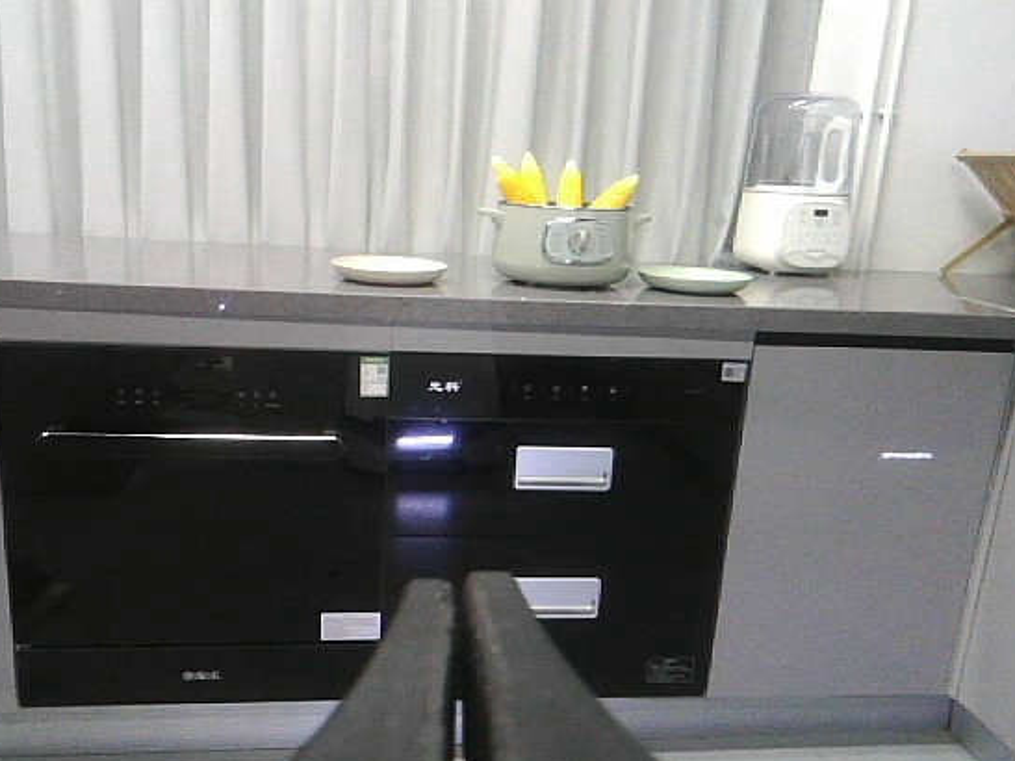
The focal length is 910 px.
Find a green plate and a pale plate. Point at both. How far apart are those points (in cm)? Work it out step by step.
Green plate: pixel (693, 281), depth ≈ 154.5 cm
Pale plate: pixel (392, 270), depth ≈ 146.8 cm
Offset in the image plane ≈ 49.9 cm
Depth offset = 154.5 − 146.8 = 7.7 cm
Distance = √(offset in the image plane² + depth offset²) = √(49.9² + 7.7²) = 50.5 cm
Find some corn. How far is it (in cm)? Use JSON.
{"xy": [565, 184], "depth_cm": 167.5}
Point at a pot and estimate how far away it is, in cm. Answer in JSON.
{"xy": [561, 245], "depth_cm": 149.4}
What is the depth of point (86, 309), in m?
1.354
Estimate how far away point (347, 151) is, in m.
1.937
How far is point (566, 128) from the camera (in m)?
1.976
